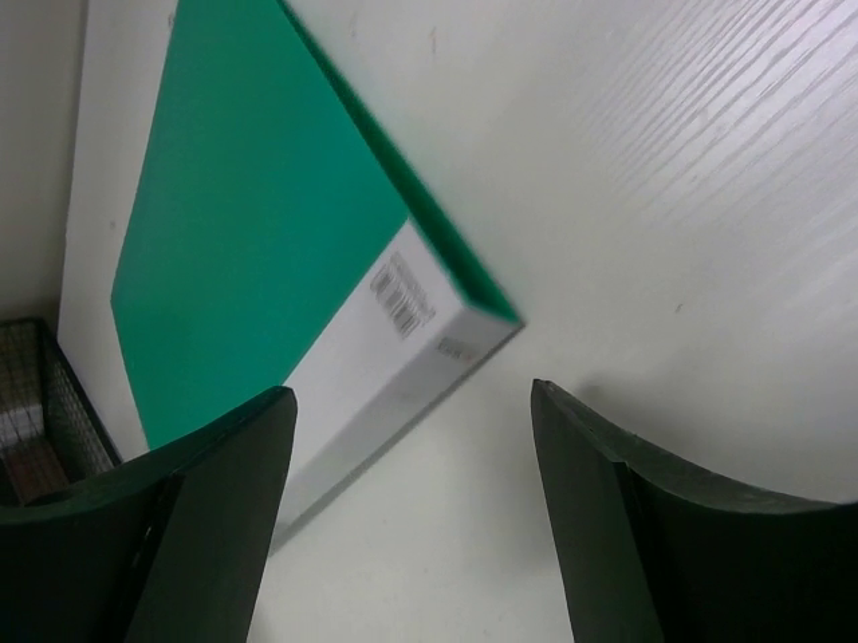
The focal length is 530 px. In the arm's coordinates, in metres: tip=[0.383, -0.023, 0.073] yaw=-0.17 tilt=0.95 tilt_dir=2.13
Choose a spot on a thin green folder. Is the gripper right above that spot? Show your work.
Thin green folder: at (275, 194)
Spot straight below the gripper: (515, 355)
Offset right in the picture ≈ -0.118 m
Offset up in the picture ≈ 0.057 m
Picture right, in the arm's axes = (cos(yaw), sin(yaw)) = (cos(-0.17), sin(-0.17)) = (0.986, -0.169)
Picture up, in the arm's axes = (-sin(yaw), cos(yaw)) = (0.169, 0.986)
Move = offset right × picture right + offset up × picture up = -0.118 × (0.986, -0.169) + 0.057 × (0.169, 0.986) = (-0.107, 0.076) m
New position = tip + move = (0.383, -0.023) + (-0.107, 0.076) = (0.276, 0.053) m
Length of the move = √((-0.107)² + 0.076²) = 0.131 m
Lined up (within 0.02 m)? 0.131 ≥ 0.02, so no
